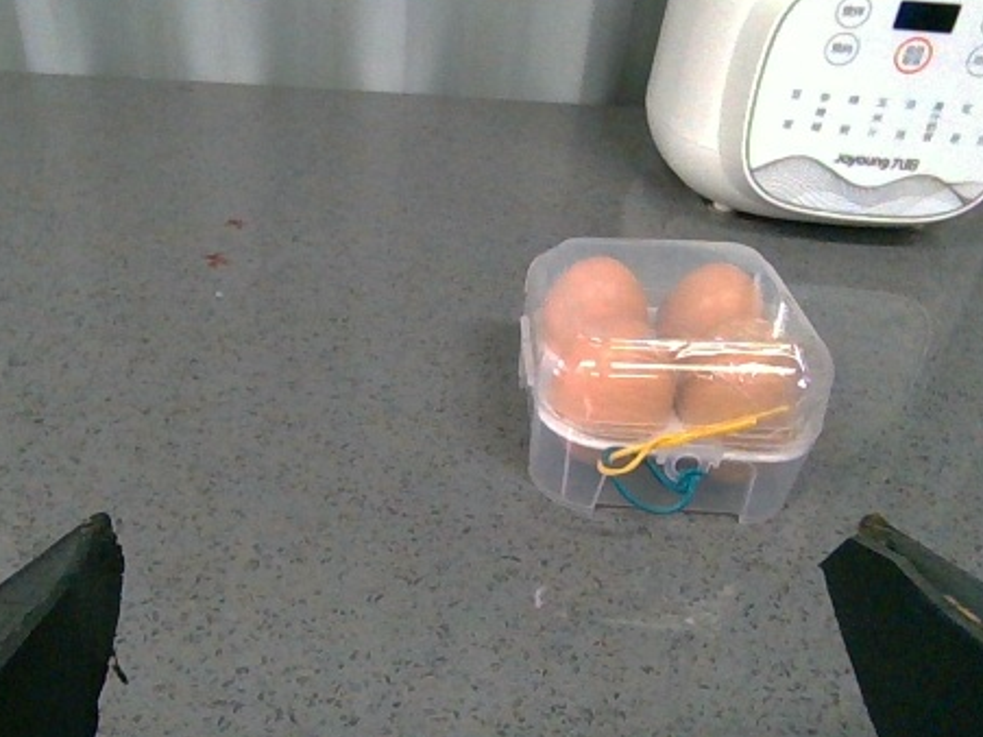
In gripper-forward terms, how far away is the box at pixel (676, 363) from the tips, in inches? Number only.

6.7

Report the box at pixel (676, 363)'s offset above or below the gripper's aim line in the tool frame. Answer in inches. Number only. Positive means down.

2.9

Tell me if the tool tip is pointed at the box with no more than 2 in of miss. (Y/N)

N

